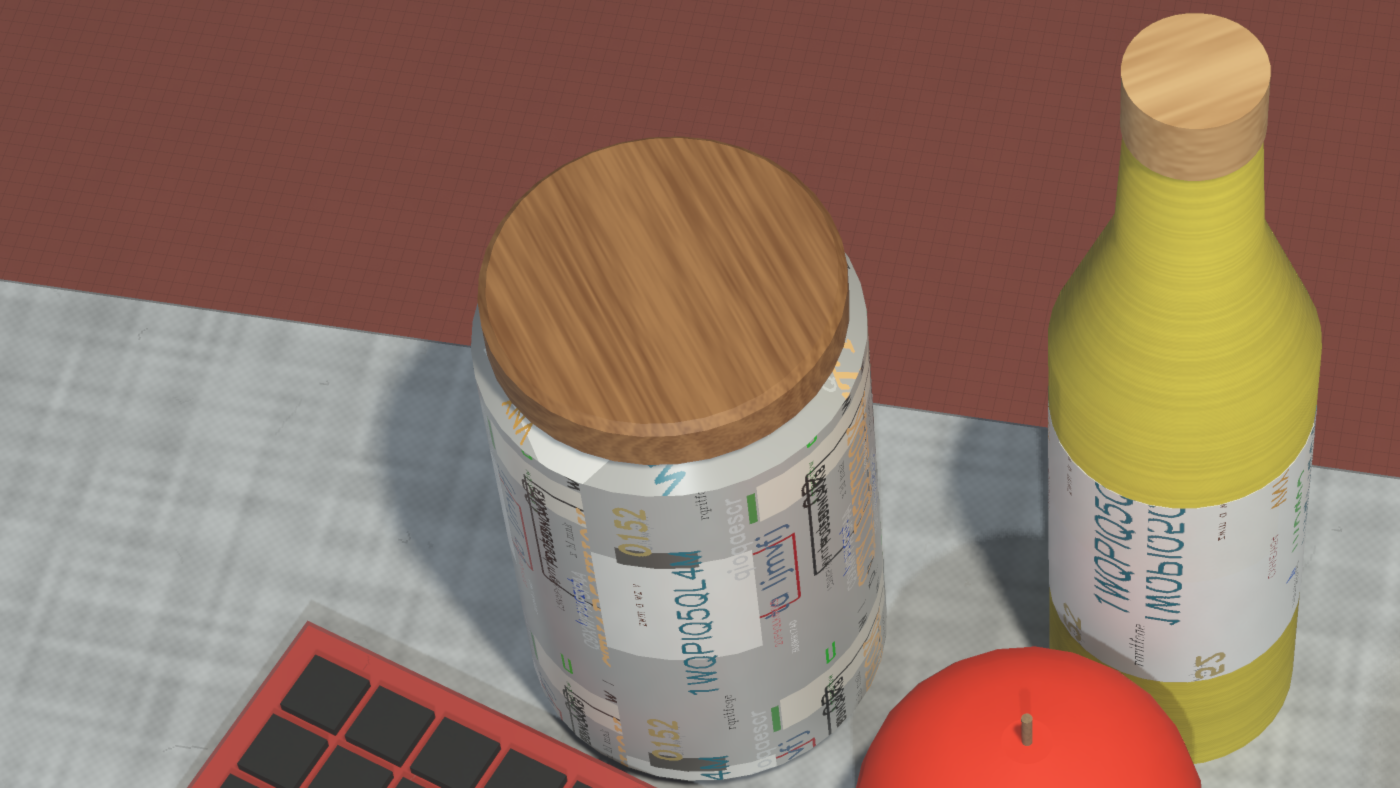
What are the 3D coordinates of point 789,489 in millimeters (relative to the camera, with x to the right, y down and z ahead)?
(20, 21, 914)

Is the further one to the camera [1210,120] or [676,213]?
[676,213]

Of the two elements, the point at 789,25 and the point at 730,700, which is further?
the point at 789,25

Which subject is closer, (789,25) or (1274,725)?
(1274,725)

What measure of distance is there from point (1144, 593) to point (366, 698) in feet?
0.656

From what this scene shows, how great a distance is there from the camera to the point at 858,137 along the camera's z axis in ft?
7.163

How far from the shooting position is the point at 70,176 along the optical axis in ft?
7.241

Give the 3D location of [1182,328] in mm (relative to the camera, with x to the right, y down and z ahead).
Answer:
(102, -14, 872)

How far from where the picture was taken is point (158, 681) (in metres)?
1.039

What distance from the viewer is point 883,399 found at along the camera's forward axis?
6.846 feet

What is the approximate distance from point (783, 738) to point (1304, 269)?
1164 mm

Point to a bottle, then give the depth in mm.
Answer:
[1185, 402], 883 mm

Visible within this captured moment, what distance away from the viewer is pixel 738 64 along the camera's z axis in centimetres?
221.8

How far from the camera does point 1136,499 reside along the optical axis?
91.1cm

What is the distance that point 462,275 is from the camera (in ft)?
7.055

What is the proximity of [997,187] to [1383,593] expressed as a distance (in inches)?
44.94

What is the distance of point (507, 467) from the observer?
36.55 inches

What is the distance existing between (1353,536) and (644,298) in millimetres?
227
